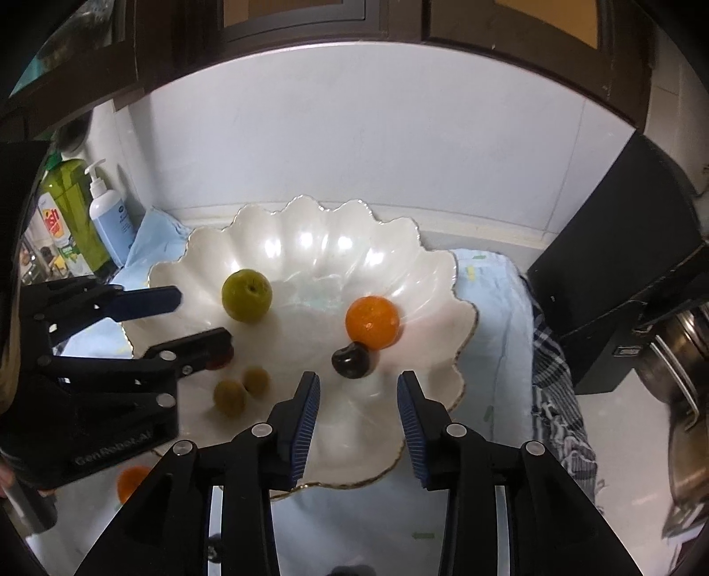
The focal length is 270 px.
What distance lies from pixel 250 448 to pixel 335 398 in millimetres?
134

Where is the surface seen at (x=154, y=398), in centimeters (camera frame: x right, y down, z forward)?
(-7.4, 3.4, 7.5)

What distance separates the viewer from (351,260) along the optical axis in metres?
0.280

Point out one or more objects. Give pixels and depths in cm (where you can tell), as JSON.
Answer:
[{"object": "green fruit", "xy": [246, 294], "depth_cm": 21.9}, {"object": "reddish fruit", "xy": [222, 361]}, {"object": "orange", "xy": [372, 321], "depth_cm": 21.1}, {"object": "dark fruit", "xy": [351, 360], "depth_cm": 19.9}]

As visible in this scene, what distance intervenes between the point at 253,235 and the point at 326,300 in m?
0.113

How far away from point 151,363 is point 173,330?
0.488 ft

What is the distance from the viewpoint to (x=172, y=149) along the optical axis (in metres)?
0.249

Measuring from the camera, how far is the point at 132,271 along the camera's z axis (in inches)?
12.18

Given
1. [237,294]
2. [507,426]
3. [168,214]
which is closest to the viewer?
[507,426]

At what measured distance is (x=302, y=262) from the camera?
0.291m

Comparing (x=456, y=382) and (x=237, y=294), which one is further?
(x=237, y=294)

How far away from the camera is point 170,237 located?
330 mm

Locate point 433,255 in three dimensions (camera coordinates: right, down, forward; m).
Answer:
(0.065, -0.043, 0.229)

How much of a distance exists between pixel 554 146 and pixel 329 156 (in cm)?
24.9

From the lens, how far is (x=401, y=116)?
218 mm

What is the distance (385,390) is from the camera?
0.638ft

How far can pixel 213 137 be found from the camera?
0.791ft

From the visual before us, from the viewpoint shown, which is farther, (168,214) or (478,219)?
(168,214)
